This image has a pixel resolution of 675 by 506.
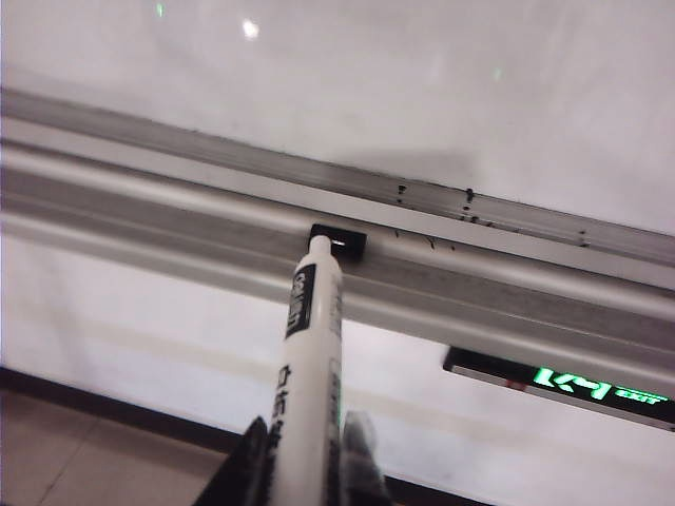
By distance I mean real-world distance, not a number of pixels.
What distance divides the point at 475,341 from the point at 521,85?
0.396 ft

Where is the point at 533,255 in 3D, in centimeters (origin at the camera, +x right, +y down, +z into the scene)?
(10.6, 0.2, 26.9)

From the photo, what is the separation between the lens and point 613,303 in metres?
0.259

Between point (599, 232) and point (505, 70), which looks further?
point (599, 232)

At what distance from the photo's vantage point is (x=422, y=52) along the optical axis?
0.220 meters

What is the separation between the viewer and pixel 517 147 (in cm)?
23.9

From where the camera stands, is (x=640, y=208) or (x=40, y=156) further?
(x=40, y=156)

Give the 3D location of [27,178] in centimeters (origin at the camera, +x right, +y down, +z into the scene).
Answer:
(-18.3, -4.2, 28.0)

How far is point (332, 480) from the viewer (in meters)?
0.085

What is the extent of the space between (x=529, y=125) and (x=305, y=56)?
113 mm

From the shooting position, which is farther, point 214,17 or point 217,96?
point 217,96

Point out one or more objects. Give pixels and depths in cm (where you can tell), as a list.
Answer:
- marker (309, 358): 11.1 cm
- black cap (338, 240)

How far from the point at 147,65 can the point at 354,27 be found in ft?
0.378

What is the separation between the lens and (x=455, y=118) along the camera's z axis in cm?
23.7

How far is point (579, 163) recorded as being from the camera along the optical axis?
0.237 m

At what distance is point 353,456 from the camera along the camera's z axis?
0.277 feet

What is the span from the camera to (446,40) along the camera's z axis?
8.47 inches

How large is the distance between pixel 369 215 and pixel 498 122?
85 millimetres
